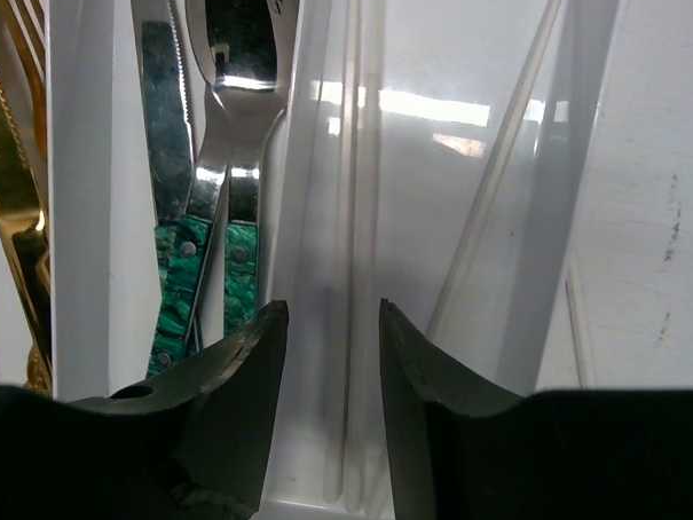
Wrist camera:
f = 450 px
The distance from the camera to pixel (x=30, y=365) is 20.0 centimetres.
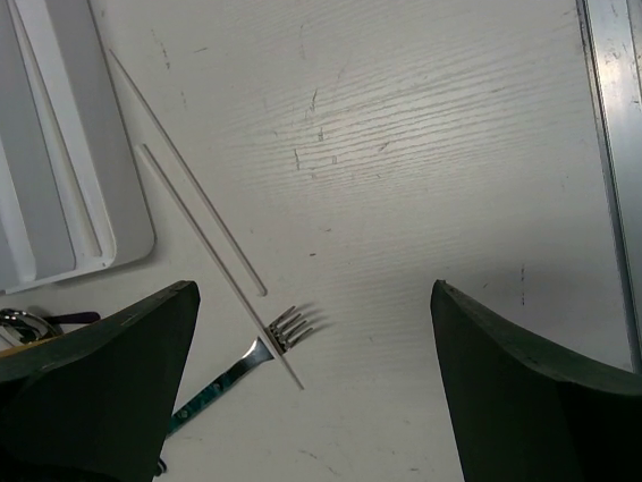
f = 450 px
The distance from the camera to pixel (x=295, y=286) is 33.4 centimetres.
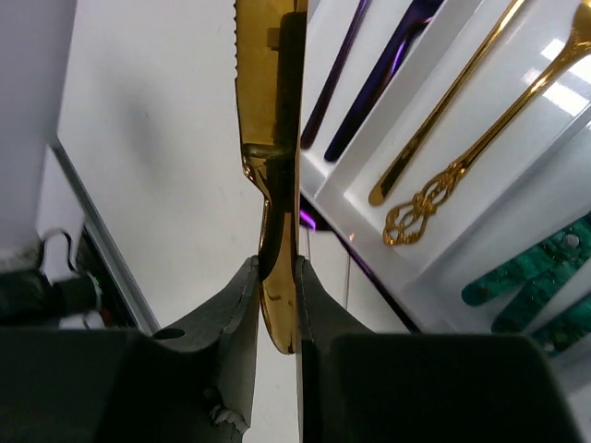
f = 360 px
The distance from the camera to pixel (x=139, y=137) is 44.4 centimetres.
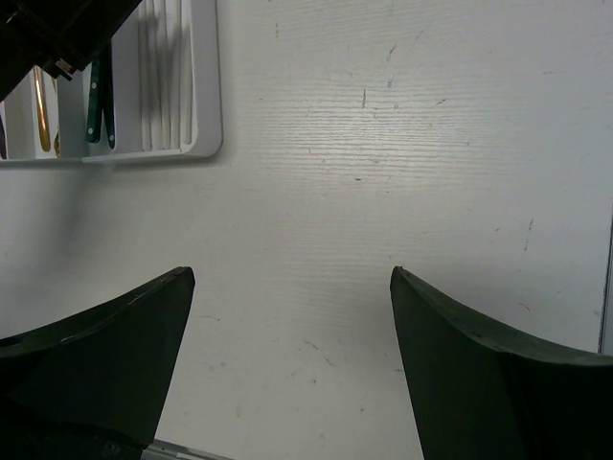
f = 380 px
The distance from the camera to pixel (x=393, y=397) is 34.2 centimetres.
